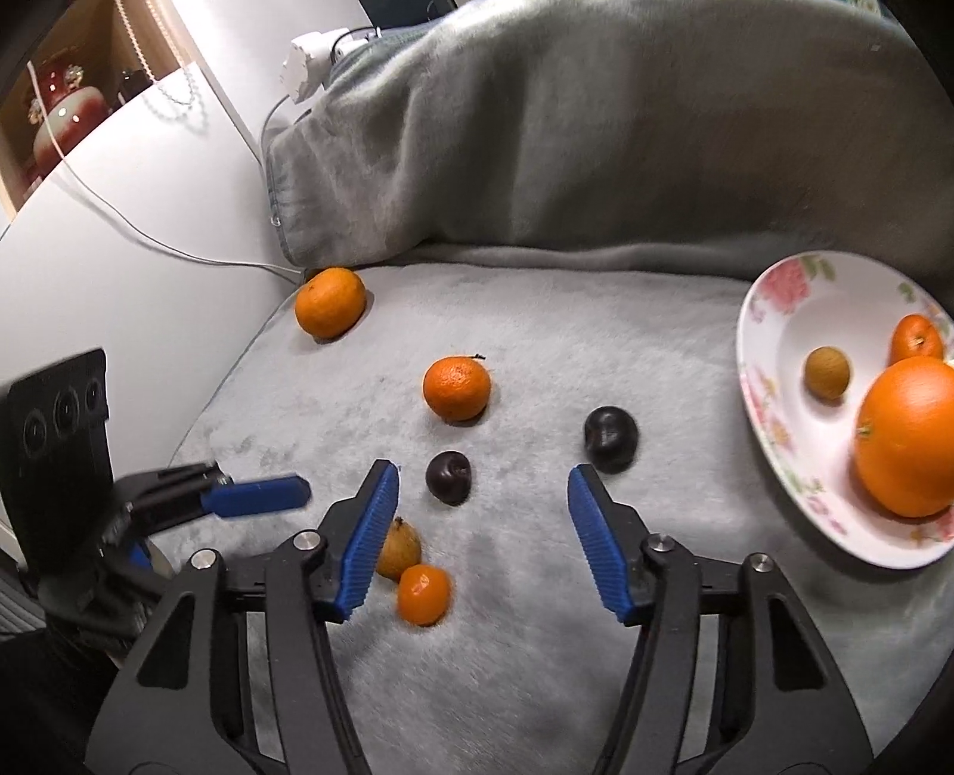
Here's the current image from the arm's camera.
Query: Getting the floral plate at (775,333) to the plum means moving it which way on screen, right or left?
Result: Left
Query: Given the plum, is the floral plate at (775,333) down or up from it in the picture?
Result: Up
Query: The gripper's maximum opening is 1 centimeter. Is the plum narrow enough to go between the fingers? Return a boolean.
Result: False
